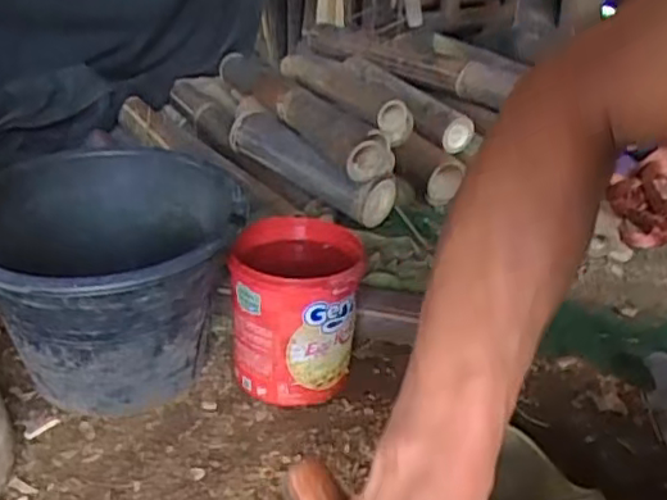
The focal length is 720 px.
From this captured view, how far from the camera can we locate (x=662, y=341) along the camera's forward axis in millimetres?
875

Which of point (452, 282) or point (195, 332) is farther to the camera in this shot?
point (195, 332)

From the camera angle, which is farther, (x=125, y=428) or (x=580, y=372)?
(x=580, y=372)

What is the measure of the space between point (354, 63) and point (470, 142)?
10.97 inches

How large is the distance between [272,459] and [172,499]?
103mm

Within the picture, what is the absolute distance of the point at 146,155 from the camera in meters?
0.800

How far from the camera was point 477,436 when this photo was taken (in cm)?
34.0

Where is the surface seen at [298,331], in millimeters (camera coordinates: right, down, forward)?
(-35, 80, 707)

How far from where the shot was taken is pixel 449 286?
36.2 cm

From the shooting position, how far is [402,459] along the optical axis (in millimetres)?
338

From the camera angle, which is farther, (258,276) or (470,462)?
(258,276)

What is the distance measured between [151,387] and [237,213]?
19.9 cm

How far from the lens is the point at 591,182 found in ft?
1.230

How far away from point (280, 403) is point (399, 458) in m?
0.426

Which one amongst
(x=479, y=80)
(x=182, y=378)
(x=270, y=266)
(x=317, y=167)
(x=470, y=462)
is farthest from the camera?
(x=479, y=80)

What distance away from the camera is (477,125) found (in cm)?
112.8

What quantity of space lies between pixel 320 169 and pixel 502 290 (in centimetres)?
67.1

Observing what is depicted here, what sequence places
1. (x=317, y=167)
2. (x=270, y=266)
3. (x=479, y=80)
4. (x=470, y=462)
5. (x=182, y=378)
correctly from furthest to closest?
(x=479, y=80)
(x=317, y=167)
(x=270, y=266)
(x=182, y=378)
(x=470, y=462)

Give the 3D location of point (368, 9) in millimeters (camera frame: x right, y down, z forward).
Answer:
(85, -586, 1752)

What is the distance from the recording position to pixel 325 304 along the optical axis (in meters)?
0.702

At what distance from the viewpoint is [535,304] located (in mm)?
360

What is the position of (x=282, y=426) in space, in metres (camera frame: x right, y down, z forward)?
(-0.052, 0.181, 0.735)

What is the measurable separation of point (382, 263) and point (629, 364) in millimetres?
320
